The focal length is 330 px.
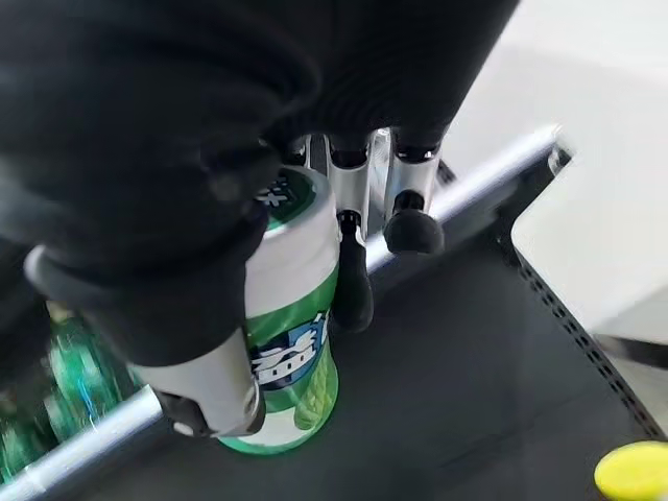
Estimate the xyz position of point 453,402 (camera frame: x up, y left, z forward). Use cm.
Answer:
(-20.7, -20.7, 50.3)

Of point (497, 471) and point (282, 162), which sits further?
point (497, 471)

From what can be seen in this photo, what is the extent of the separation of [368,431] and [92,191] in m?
0.576

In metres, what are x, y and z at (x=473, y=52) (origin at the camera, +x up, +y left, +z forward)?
(0.042, -0.030, 0.064)

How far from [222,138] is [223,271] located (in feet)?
0.080

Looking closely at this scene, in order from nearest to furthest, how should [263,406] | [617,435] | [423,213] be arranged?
[263,406] < [423,213] < [617,435]

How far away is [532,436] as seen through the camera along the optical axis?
0.467 meters

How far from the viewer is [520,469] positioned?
1.534ft

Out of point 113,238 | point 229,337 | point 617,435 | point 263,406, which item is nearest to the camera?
point 113,238

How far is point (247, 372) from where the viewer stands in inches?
3.38

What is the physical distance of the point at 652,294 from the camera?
19.79 inches

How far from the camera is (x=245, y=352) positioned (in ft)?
0.274

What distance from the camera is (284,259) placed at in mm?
86

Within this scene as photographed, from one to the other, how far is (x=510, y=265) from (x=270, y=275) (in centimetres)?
51.8

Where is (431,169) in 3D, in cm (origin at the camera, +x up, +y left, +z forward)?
(4.0, -4.7, 13.5)

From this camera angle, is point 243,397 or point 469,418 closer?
point 243,397

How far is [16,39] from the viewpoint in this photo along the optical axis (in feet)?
0.120

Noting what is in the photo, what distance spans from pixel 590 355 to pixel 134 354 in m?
0.586

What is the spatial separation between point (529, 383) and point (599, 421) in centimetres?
9.4

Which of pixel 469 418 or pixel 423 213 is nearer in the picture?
pixel 423 213

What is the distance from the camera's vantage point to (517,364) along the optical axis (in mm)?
484

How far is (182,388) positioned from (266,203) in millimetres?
51

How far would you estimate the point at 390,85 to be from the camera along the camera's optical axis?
0.073 meters
